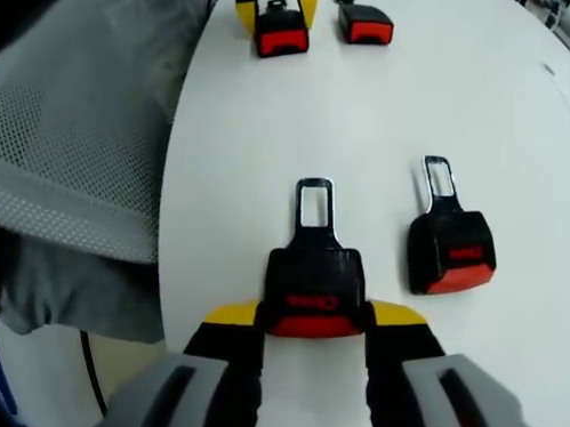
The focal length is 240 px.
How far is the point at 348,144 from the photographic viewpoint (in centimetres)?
16.2

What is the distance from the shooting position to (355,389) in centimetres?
11.4

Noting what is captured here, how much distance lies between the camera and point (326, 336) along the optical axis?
0.347 feet

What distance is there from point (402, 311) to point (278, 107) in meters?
0.16

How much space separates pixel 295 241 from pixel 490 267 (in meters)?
0.12

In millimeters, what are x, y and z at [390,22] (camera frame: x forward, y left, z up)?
(168, -101, 190)

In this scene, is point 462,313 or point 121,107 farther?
point 121,107

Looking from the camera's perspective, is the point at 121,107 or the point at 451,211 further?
the point at 121,107

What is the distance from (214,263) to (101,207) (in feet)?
0.28

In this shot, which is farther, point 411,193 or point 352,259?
point 411,193

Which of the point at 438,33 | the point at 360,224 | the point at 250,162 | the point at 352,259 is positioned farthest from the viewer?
the point at 438,33

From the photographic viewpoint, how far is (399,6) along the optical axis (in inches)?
9.19

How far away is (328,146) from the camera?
0.534ft

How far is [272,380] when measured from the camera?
12.1 cm

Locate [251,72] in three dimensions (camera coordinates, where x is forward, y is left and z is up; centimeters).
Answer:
(19.6, 3.3, 13.0)

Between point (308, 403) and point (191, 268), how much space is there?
0.372ft

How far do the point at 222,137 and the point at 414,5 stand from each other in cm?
37.9

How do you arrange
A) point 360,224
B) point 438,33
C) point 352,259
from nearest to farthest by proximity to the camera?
point 352,259, point 360,224, point 438,33

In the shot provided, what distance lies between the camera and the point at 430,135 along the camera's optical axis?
0.16 meters

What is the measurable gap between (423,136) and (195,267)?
18.9 centimetres

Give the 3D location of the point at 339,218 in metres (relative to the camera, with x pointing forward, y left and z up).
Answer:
(0.147, -0.034, -0.003)

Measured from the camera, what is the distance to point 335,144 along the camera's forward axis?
163mm

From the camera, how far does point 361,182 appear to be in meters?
0.15
